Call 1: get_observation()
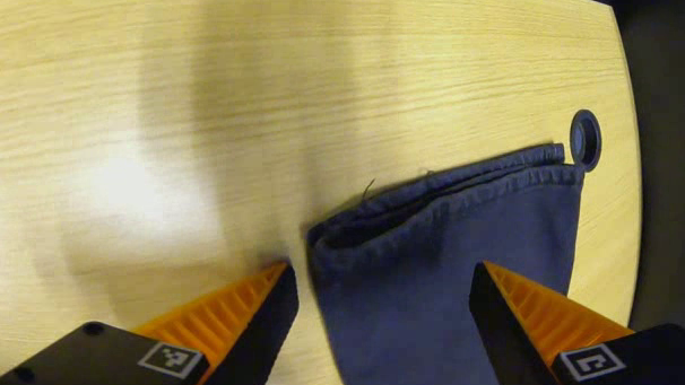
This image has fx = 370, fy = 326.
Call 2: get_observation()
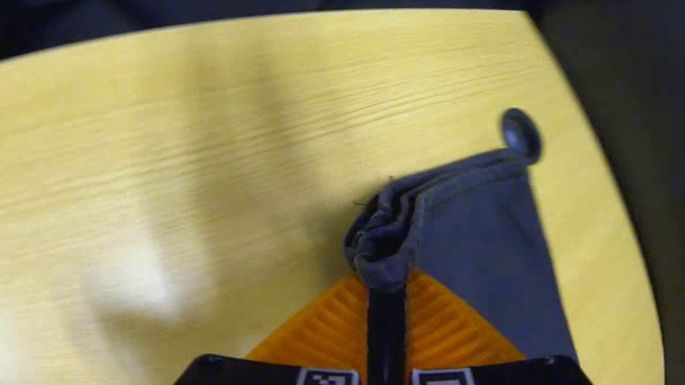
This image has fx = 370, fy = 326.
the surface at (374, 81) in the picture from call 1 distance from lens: 17 cm
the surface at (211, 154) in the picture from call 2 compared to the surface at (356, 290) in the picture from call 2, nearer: the surface at (356, 290) in the picture from call 2
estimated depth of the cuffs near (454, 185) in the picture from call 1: 19 cm
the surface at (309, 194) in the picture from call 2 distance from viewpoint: 22 cm
